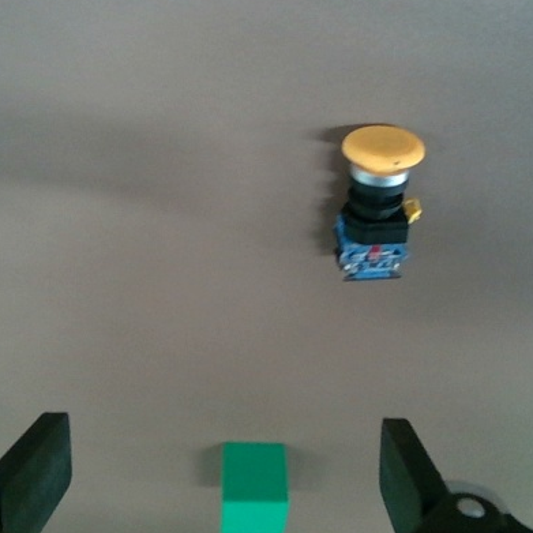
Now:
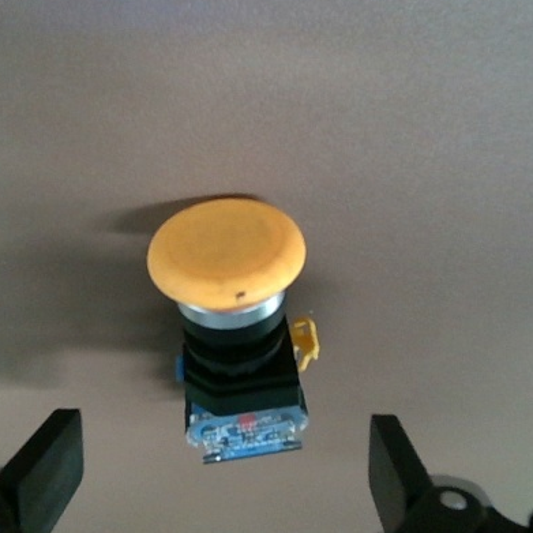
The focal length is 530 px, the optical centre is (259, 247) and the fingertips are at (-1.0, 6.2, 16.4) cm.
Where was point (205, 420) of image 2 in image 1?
[352, 248]
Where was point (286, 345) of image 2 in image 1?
[402, 210]
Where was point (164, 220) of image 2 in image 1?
[348, 133]
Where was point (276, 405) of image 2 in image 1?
[392, 241]
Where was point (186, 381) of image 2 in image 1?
[343, 224]
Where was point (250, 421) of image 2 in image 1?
[376, 252]
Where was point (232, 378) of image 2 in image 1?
[372, 221]
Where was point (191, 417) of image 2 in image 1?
[344, 247]
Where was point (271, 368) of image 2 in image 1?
[394, 218]
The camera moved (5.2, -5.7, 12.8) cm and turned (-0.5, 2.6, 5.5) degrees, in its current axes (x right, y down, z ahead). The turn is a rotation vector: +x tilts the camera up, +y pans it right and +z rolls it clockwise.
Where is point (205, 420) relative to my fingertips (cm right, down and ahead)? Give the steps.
In image 1: (352, 248)
Lens distortion: small
Corrected for the turn = (352, 248) rotated by (0.5, -2.6, -5.5) degrees = (327, 236)
Shift in y = 236 - 420 = -184 px
Pixels from centre = 236 - 247 = -11 px
Depth = (focal length × move down - pixels from centre × move ahead) / shift = (530 × (-5.7) - (-11) × 12.8) / (-184) = (-3021 - (-140.8)) / (-184) = -2880.2 / (-184) = 15.7 cm
Right of the camera = (x - centre x) × depth / focal length = (205 - 259) × 15.7 / 530 = -1.6 cm
Down from the camera = (y - centre y) × depth / focal length = (420 - 247) × 15.7 / 530 = 5.1 cm
From the fingertips = (right, down, depth) - fingertips = (-1.6, 5.1, 15.7) - (-1.0, 6.2, 16.4) = (-0.6, -1.1, -0.7) cm
Would closing now pinch that exact spot? maybe
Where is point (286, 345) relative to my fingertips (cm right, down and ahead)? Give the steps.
In image 1: (402, 210)
Lens distortion: small
Corrected for the turn = (402, 210) rotated by (0.5, -2.6, -5.5) degrees = (372, 194)
Shift in y = 194 - 345 = -151 px
Pixels from centre = 194 - 247 = -53 px
Depth = (focal length × move down - pixels from centre × move ahead) / shift = (530 × (-5.7) - (-53) × 12.8) / (-151) = (-3021 - (-678.4)) / (-151) = -2342.6 / (-151) = 15.5 cm
Right of the camera = (x - centre x) × depth / focal length = (286 - 259) × 15.5 / 530 = 0.8 cm
Down from the camera = (y - centre y) × depth / focal length = (345 - 247) × 15.5 / 530 = 2.9 cm
From the fingertips = (right, down, depth) - fingertips = (0.8, 2.9, 15.5) - (-1.0, 6.2, 16.4) = (1.8, -3.3, -0.9) cm
Would closing now pinch that exact spot? no
